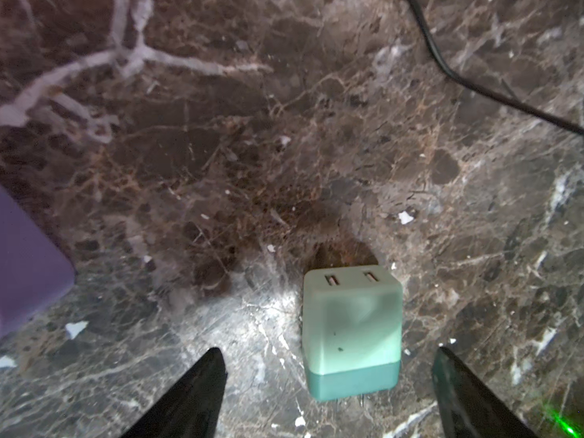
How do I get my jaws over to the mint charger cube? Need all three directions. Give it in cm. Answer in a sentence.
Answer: Relative to the gripper's fingertips, the mint charger cube is positioned 1.0 centimeters right, 0.1 centimeters up and 1.4 centimeters forward.
